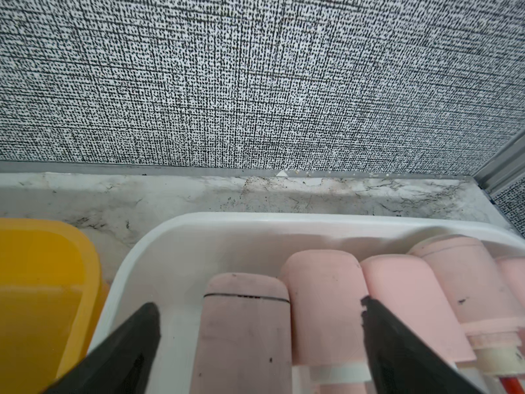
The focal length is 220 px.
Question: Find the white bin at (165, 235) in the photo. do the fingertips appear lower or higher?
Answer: In the photo, the fingertips appear lower than the white bin at (165, 235).

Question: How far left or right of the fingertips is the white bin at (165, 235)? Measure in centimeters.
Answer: Should be 6.8 centimeters to the left.

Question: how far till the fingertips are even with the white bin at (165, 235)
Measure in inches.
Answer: 2.5 inches.

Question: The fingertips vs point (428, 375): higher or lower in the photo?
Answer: In the photo, the fingertips appear higher than point (428, 375).

